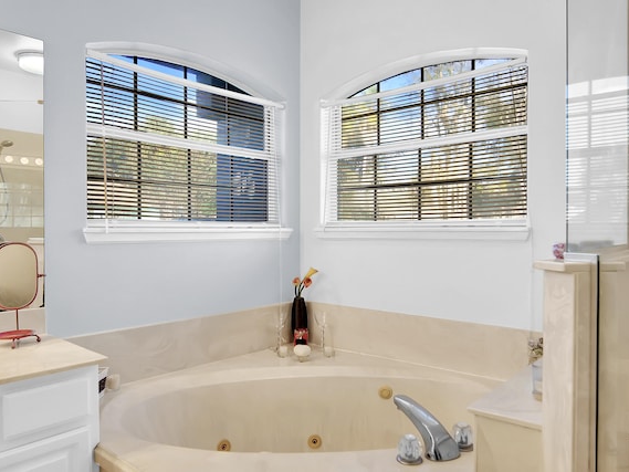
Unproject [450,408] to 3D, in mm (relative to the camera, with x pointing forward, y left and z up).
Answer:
(2295, -625, -792)

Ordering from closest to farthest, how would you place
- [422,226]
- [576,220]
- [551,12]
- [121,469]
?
[576,220]
[121,469]
[551,12]
[422,226]

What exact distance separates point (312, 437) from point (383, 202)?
50.8 inches

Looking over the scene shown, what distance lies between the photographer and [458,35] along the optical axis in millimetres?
2412

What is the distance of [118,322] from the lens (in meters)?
2.27

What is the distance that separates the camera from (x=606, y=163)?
1.10 m

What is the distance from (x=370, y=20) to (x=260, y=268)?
1513 mm

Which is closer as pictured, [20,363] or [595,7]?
[595,7]

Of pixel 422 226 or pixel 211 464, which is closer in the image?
pixel 211 464

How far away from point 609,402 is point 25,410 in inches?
62.3

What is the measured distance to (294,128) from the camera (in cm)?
306

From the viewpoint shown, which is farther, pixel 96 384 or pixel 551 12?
pixel 551 12

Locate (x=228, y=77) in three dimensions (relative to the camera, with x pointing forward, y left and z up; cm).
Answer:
(281, 48, 89)

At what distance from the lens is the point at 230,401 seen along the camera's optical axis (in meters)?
2.42

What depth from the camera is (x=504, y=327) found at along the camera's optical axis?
7.47 feet

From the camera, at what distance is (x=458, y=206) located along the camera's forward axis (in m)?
2.50

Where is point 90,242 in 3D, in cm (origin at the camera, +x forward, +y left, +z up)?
(215, 96, -3)

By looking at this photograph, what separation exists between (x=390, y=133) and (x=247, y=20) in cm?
102

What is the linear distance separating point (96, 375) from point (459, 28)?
7.15 ft

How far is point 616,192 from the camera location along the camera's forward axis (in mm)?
1095

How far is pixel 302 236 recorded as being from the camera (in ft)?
10.2

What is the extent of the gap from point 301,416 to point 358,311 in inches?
26.1

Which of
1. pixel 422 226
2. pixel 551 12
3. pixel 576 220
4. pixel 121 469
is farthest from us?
pixel 422 226
